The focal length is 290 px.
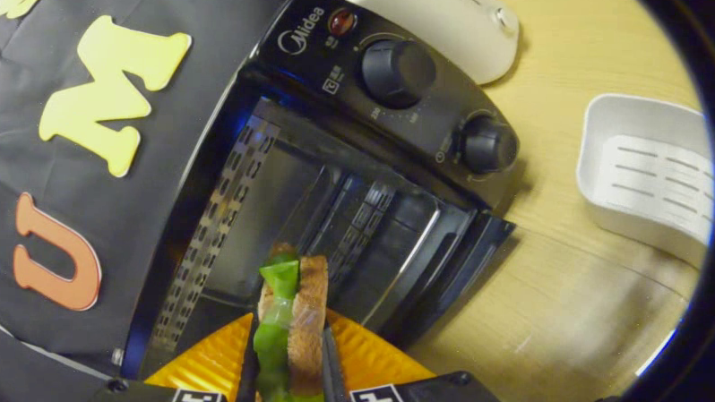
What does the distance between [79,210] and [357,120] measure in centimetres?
66.2

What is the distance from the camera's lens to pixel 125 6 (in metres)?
0.326

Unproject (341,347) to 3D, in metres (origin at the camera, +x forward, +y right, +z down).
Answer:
(0.103, -0.002, 0.067)

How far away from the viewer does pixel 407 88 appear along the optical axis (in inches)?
4.47

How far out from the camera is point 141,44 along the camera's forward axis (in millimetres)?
374

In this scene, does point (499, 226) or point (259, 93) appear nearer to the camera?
point (259, 93)

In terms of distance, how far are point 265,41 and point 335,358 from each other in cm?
14.2

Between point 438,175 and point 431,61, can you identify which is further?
point 438,175

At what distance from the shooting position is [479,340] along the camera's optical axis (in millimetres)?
184

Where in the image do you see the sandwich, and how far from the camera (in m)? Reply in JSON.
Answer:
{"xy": [291, 337], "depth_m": 0.106}

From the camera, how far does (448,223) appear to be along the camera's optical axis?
0.639ft

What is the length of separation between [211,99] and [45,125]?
42.4 cm

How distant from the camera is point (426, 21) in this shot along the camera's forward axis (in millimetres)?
201

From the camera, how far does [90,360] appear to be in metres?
0.491

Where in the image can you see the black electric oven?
(345, 167)

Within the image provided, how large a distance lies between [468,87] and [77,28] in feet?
2.542

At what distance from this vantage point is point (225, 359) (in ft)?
0.278

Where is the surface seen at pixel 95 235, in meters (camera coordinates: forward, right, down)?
(0.434, -0.566, 0.091)

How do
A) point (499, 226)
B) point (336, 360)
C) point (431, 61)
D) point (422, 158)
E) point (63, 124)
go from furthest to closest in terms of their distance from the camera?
point (63, 124), point (499, 226), point (422, 158), point (431, 61), point (336, 360)
